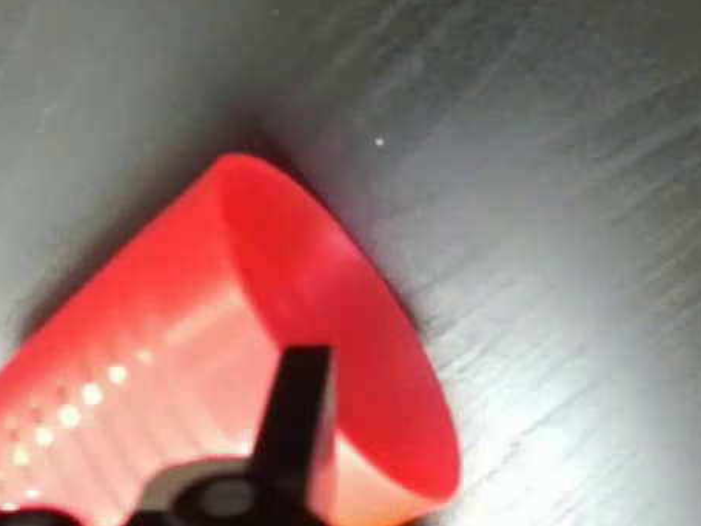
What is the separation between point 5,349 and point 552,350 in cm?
12.5

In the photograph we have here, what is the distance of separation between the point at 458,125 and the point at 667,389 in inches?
3.22

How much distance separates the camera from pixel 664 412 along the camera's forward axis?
267 mm

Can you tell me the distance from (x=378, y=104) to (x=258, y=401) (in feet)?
0.272

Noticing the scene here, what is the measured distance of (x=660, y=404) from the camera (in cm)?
26.7

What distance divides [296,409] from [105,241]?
129mm

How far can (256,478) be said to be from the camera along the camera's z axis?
0.119 metres

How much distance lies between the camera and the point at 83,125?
0.247 meters

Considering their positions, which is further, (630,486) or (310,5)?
(630,486)

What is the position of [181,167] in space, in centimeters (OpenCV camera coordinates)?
(-3.7, -2.1, 25.0)

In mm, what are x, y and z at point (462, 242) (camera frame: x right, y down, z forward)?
(26, -5, 255)

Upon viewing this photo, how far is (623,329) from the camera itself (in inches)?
10.28

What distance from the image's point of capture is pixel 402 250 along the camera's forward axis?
0.838 feet

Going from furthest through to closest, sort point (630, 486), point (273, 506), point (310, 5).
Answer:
point (630, 486)
point (310, 5)
point (273, 506)

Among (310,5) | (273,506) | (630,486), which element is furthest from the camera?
(630,486)

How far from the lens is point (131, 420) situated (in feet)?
0.661

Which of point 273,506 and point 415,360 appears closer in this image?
point 273,506

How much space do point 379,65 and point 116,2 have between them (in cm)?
5.6

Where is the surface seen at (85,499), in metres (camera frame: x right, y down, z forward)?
(-0.048, 0.043, 0.207)

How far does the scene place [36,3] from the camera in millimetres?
240

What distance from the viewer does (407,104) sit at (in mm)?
246

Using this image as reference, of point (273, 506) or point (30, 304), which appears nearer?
point (273, 506)
